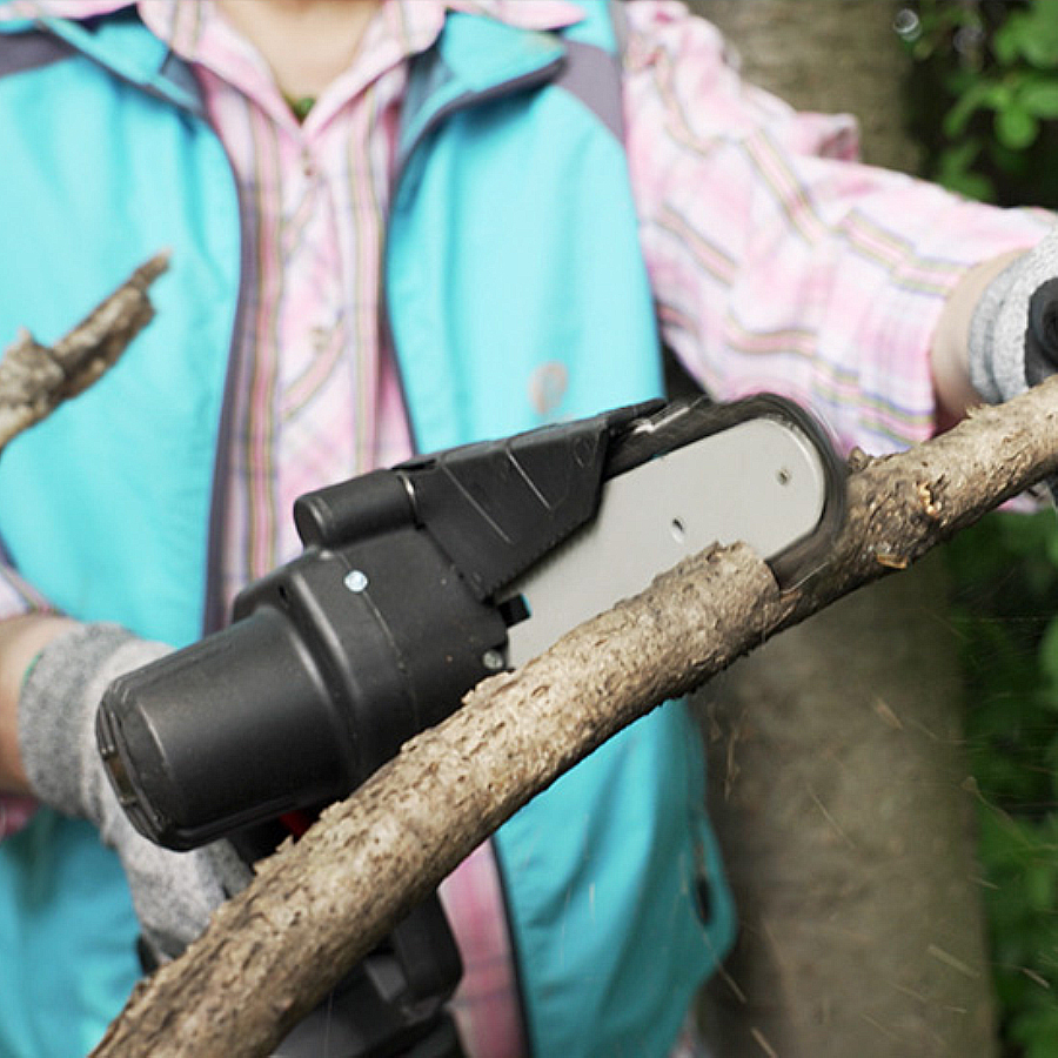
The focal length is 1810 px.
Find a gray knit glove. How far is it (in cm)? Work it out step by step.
Location: (92, 796)
Endpoints: (47, 648), (193, 939)
Span in the image = √((193 - 47)² + (939 - 648)²) = 326 px
True span ≈ 13.3 cm
Distance from the camera = focal length · true span / span in the image = 1810 · 13.3 / 326 = 73.8 cm
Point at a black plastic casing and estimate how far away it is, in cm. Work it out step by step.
Location: (347, 635)
Endpoints: (131, 818), (653, 404)
Span in the image = √((653 - 131)² + (818 - 404)²) = 666 px
True span ≈ 21.5 cm
Distance from the camera = focal length · true span / span in the image = 1810 · 21.5 / 666 = 58.4 cm
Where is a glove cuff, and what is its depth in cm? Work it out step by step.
Location: (73, 714)
Endpoints: (54, 808), (94, 624)
Span in the image = √((94 - 54)² + (808 - 624)²) = 188 px
True span ≈ 7.8 cm
Distance from the camera = focal length · true span / span in the image = 1810 · 7.8 / 188 = 75.1 cm
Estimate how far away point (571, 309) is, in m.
0.877
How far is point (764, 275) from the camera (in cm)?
87.0
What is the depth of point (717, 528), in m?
0.535
